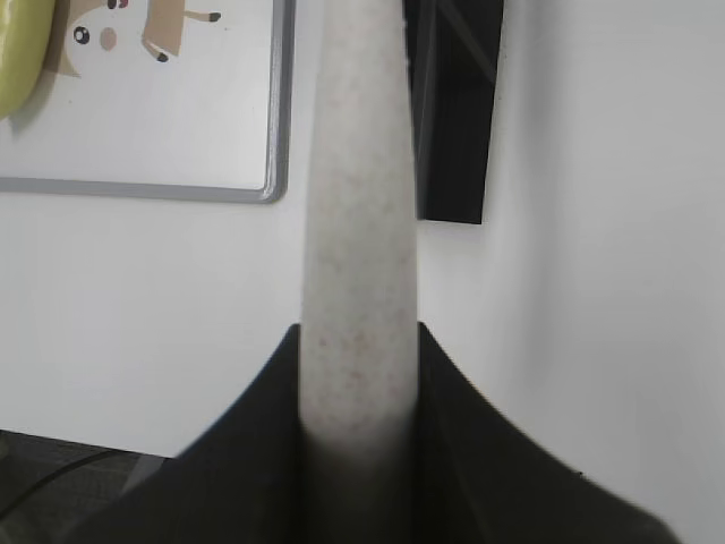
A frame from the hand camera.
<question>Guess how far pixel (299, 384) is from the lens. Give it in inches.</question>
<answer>3.5 inches.</answer>
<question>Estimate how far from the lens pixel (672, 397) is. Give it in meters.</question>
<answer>The depth is 0.299 meters.</answer>
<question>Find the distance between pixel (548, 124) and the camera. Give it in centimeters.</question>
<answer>The depth is 30.0 centimeters.</answer>
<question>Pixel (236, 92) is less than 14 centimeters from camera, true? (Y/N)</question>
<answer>N</answer>
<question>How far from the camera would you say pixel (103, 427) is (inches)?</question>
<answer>Depth: 13.8 inches.</answer>
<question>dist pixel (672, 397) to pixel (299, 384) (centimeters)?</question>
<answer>The distance is about 27.8 centimeters.</answer>
